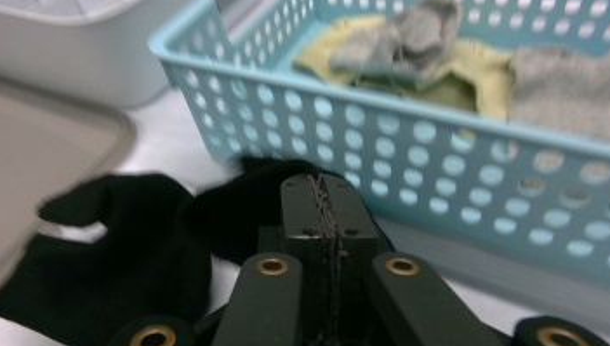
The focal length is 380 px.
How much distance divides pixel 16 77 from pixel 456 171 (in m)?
0.366

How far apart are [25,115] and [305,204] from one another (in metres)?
0.308

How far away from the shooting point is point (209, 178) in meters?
0.239

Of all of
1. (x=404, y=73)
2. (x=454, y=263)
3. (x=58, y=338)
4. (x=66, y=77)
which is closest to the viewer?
(x=58, y=338)

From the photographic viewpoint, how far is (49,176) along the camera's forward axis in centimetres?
24.8

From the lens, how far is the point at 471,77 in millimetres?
242

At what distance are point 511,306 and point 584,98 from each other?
5.55 inches

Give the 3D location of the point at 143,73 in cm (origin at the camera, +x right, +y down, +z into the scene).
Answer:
(-12.1, -7.4, 27.5)

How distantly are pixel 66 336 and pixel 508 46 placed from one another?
351 millimetres

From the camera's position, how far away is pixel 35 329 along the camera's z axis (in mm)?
163

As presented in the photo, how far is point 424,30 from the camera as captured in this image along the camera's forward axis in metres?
0.253

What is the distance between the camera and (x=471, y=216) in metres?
0.184

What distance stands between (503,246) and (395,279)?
14.7cm

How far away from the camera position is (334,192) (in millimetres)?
99

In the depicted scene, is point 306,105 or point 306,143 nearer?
point 306,105

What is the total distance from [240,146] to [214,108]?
0.095ft

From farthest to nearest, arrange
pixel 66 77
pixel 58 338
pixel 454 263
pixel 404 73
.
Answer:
1. pixel 66 77
2. pixel 404 73
3. pixel 454 263
4. pixel 58 338

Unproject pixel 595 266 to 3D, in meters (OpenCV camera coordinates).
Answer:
(0.129, 0.042, 0.175)

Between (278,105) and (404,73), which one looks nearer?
(278,105)

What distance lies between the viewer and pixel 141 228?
0.615ft

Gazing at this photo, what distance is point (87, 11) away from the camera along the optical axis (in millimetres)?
328

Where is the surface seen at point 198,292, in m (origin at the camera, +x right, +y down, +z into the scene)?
(-0.052, 0.059, 0.180)

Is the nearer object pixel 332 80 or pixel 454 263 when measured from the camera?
pixel 454 263
